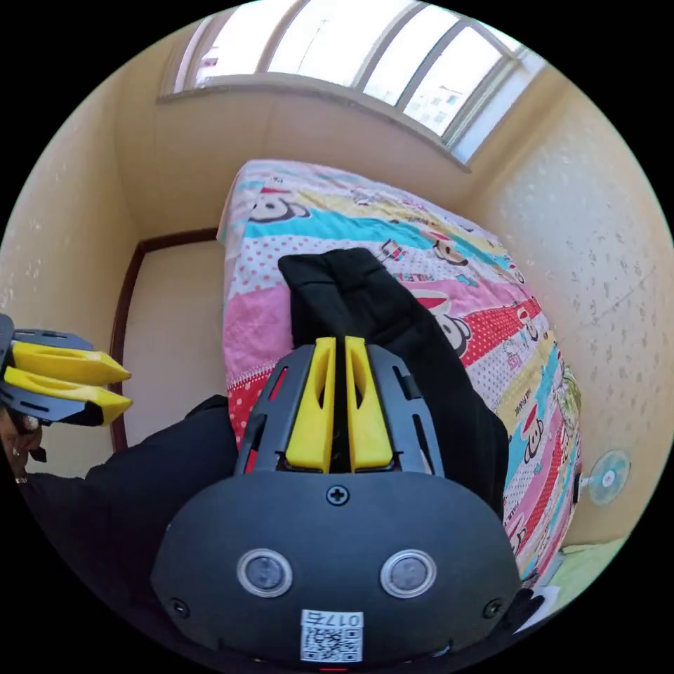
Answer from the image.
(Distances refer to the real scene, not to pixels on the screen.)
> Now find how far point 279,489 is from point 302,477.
0.007m
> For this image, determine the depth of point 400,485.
0.045m
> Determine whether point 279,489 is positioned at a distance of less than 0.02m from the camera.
no
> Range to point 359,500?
0.042m
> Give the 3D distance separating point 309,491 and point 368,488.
0.016m
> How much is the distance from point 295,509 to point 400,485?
0.029m
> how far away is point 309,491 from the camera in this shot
0.045m
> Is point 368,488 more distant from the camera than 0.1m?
no
